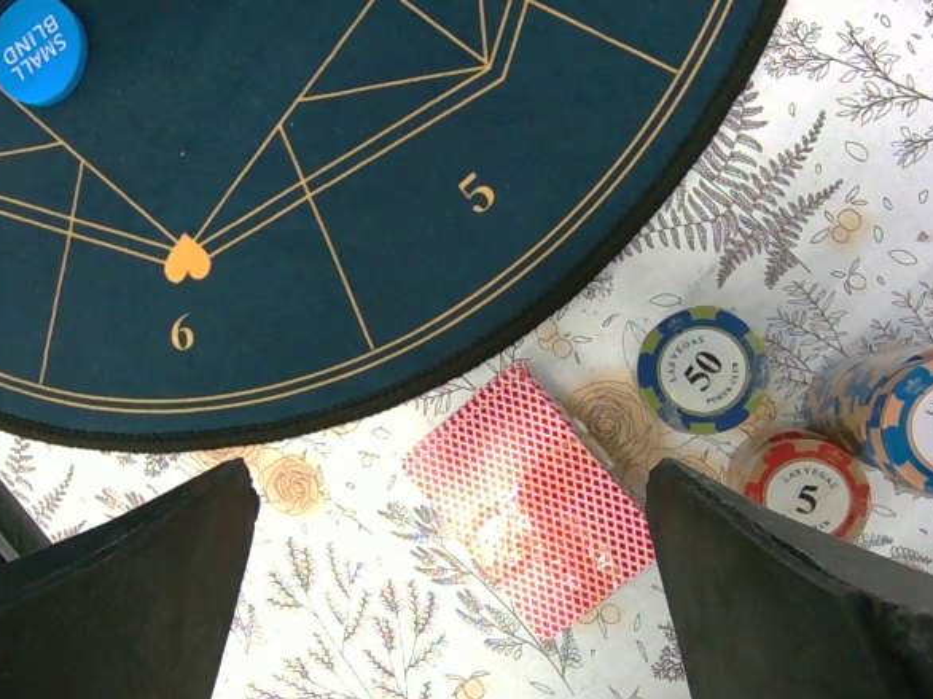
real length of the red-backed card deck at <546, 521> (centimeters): 9
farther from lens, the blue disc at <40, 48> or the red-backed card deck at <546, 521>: blue disc
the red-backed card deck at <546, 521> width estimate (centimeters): 6
